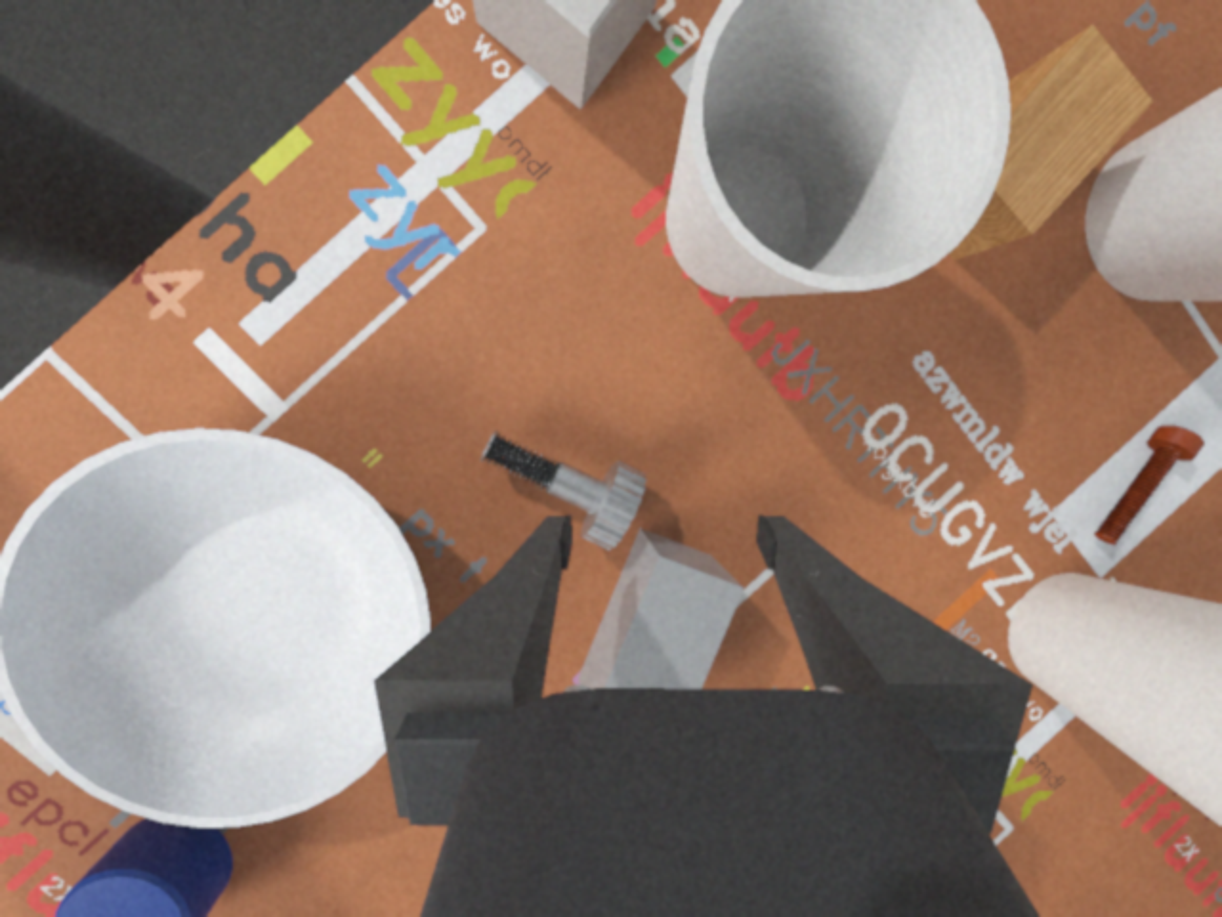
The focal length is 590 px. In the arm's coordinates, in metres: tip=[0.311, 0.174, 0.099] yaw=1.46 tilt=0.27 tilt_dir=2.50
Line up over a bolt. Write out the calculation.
Bolt: pixel (577, 488)
Spot straight below the gripper: (636, 496)
Gap right in the image ≈ -0.023 m
Gap up in the image ≈ 0.007 m
Image right, in the arm's axes = (cos(yaw), sin(yaw)) = (cos(1.46), sin(1.46)) = (0.111, 0.994)
Image up, in the arm's axes = (-sin(yaw), cos(yaw)) = (-0.994, 0.111)
Move = gap right × image right + gap up × image up = -0.023 × (0.111, 0.994) + 0.007 × (-0.994, 0.111) = (-0.010, -0.022) m
New position = tip + move = (0.311, 0.174) + (-0.010, -0.022) = (0.301, 0.152) m
Length of the move = √((-0.010)² + (-0.022)²) = 0.024 m
Already lined up (within 0.02 m)? 0.024 ≥ 0.02, so no
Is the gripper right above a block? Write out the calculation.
Block: pixel (661, 618)
Spot straight below the gripper: (636, 496)
Gap right in the image ≈ 0.002 m
Gap up in the image ≈ -0.032 m
Image right, in the arm's axes = (cos(yaw), sin(yaw)) = (cos(1.46), sin(1.46)) = (0.111, 0.994)
Image up, in the arm's axes = (-sin(yaw), cos(yaw)) = (-0.994, 0.111)
Move = gap right × image right + gap up × image up = 0.002 × (0.111, 0.994) + (-0.032) × (-0.994, 0.111) = (0.032, -0.002) m
New position = tip + move = (0.311, 0.174) + (0.032, -0.002) = (0.343, 0.172) m
Length of the move = √(0.032² + (-0.002)²) = 0.032 m
Lined up (within 0.02 m)? 0.032 ≥ 0.02, so no
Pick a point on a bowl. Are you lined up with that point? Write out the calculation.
Bowl: pixel (205, 627)
Spot straight below the gripper: (636, 496)
Gap right in the image ≈ -0.149 m
Gap up in the image ≈ -0.040 m
Image right, in the arm's axes = (cos(yaw), sin(yaw)) = (cos(1.46), sin(1.46)) = (0.111, 0.994)
Image up, in the arm's axes = (-sin(yaw), cos(yaw)) = (-0.994, 0.111)
Move = gap right × image right + gap up × image up = -0.149 × (0.111, 0.994) + (-0.040) × (-0.994, 0.111) = (0.023, -0.153) m
New position = tip + move = (0.311, 0.174) + (0.023, -0.153) = (0.334, 0.021) m
Length of the move = √(0.023² + (-0.153)²) = 0.155 m
Lined up (within 0.02 m)? 0.155 ≥ 0.02, so no
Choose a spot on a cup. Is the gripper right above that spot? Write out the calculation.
Cup: pixel (835, 144)
Spot straight below the gripper: (636, 496)
Gap right in the image ≈ 0.059 m
Gap up in the image ≈ 0.113 m
Image right, in the arm's axes = (cos(yaw), sin(yaw)) = (cos(1.46), sin(1.46)) = (0.111, 0.994)
Image up, in the arm's axes = (-sin(yaw), cos(yaw)) = (-0.994, 0.111)
Move = gap right × image right + gap up × image up = 0.059 × (0.111, 0.994) + 0.113 × (-0.994, 0.111) = (-0.106, 0.071) m
New position = tip + move = (0.311, 0.174) + (-0.106, 0.071) = (0.205, 0.245) m
Length of the move = √((-0.106)² + 0.071²) = 0.128 m
Lined up (within 0.02 m)? 0.128 ≥ 0.02, so no
